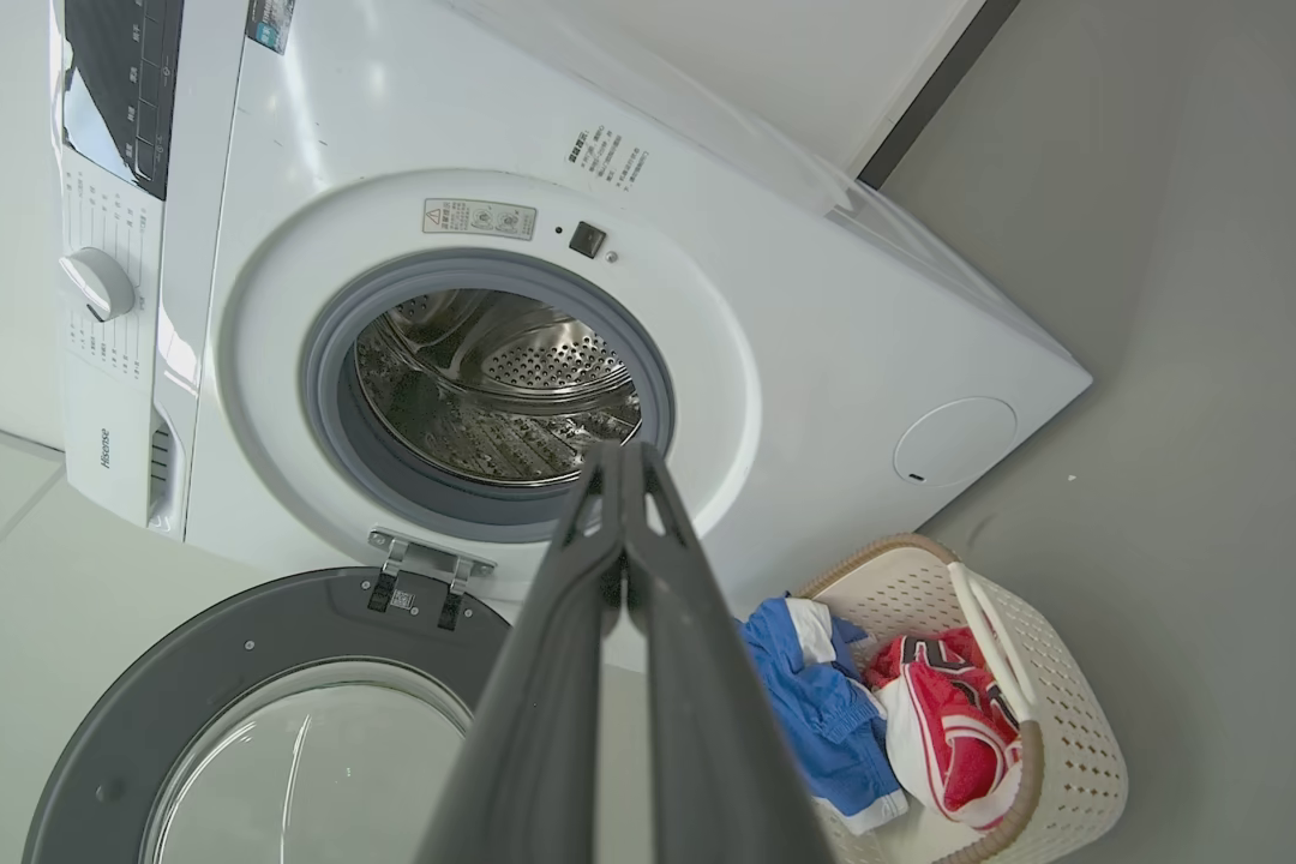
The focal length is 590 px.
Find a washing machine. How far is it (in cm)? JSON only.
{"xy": [451, 259], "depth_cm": 45.5}
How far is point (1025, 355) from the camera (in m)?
0.50
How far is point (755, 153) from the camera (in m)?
0.49
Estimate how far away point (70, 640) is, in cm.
109.1
